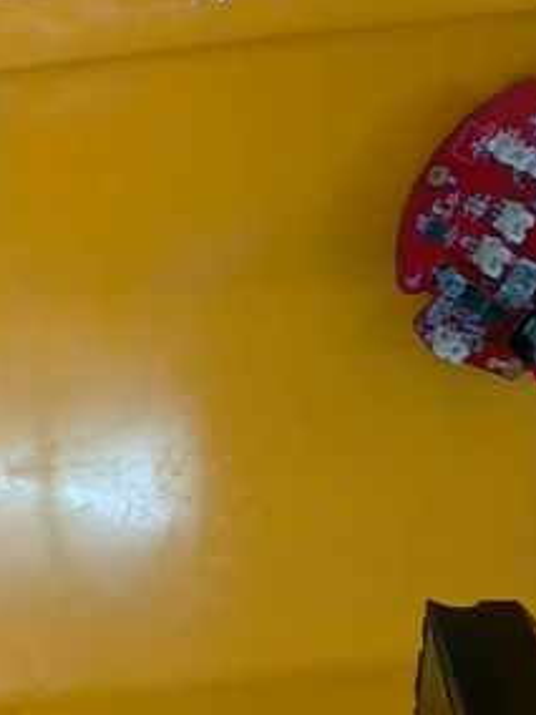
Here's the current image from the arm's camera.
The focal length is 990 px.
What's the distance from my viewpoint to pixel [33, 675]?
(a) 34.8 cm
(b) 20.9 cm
(a)
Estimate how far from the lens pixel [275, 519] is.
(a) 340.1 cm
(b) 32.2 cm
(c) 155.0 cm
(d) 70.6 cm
(b)
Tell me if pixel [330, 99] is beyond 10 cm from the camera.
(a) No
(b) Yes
(b)
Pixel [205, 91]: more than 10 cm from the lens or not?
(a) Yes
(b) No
(a)
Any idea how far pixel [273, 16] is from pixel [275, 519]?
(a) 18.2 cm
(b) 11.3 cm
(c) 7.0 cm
(a)
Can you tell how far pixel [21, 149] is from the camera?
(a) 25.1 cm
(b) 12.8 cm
(a)
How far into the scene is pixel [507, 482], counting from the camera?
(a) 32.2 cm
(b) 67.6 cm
(a)
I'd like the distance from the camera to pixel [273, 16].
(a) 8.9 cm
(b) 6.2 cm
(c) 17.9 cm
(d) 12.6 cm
(c)
